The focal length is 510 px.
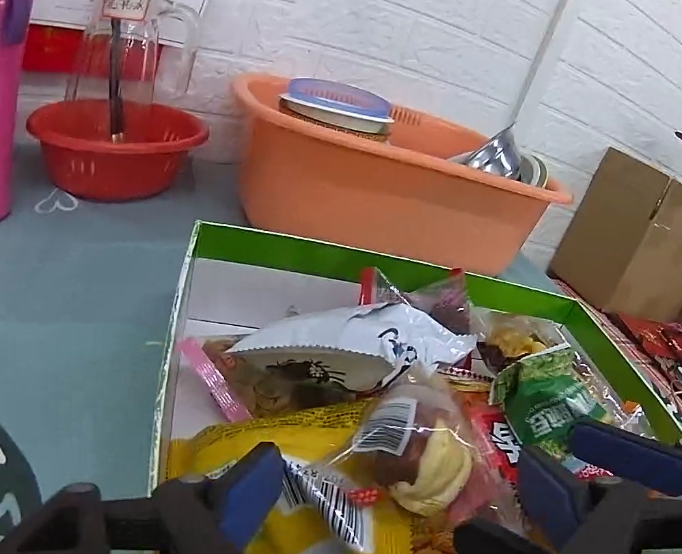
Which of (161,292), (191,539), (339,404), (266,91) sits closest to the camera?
(191,539)

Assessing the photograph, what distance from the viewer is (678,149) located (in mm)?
774

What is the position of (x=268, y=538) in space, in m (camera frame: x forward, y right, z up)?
(0.155, -0.027, -0.087)

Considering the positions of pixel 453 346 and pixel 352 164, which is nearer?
pixel 453 346

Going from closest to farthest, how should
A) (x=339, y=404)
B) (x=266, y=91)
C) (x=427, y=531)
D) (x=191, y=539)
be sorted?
1. (x=191, y=539)
2. (x=427, y=531)
3. (x=339, y=404)
4. (x=266, y=91)

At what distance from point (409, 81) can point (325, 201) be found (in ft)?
0.965

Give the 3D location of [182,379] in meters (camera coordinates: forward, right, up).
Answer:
(0.246, -0.082, -0.050)

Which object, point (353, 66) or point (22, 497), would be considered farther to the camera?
point (353, 66)

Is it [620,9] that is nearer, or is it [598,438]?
[598,438]

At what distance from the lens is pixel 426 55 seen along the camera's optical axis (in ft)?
1.904

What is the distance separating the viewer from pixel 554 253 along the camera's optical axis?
82.0 cm

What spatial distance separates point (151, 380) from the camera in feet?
0.831

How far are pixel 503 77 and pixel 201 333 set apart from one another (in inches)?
21.01

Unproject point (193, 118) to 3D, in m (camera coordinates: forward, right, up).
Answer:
(0.496, -0.155, 0.166)

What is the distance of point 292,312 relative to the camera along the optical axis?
31.1 centimetres

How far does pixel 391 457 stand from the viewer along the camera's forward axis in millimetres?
149

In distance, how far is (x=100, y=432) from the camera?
0.701ft

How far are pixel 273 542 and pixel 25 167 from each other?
459 mm

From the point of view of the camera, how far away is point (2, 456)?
18.1 cm

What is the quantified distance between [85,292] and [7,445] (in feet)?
0.431

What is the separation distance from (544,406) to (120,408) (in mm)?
197

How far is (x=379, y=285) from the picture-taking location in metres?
0.285

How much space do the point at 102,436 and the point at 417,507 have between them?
15.1 cm
